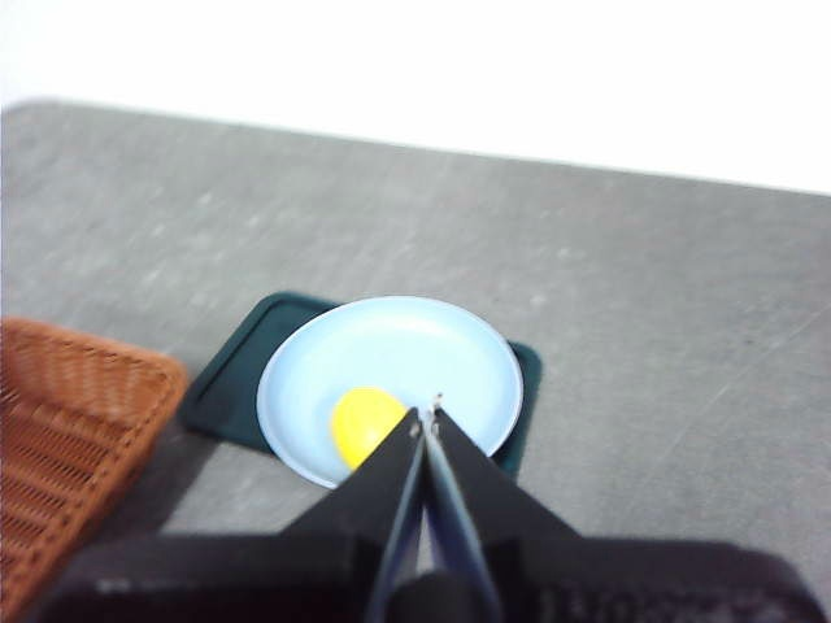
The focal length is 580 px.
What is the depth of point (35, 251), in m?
0.631
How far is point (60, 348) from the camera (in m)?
0.446
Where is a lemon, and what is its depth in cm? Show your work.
Position in the image: (365, 415)
Edges: (336, 447), (385, 392)
Size in pixels = √((385 − 336)² + (447 − 392)²) = 74 px
True size ≈ 5.0 cm
Distance = focal length × true size / size in pixels = 580 × 5.0 / 74 = 39.2 cm
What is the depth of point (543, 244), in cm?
63.6
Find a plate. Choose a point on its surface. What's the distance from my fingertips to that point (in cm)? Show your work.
Where the fingertips would meet: at (430, 450), depth ≈ 12.3 cm
Plate: at (413, 347), depth ≈ 50.6 cm
Ahead = object depth − fingertip depth = 50.6 − 12.3 = 38.3 cm
Right of the fingertips ≈ -1.2 cm
Down from the fingertips ≈ 0.3 cm
Straight-line distance = √(ahead² + right² + down²) = √(38.3² + (-1.2)² + 0.3²) = 38.3 cm
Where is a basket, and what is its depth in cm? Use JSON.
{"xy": [87, 401], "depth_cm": 45.5}
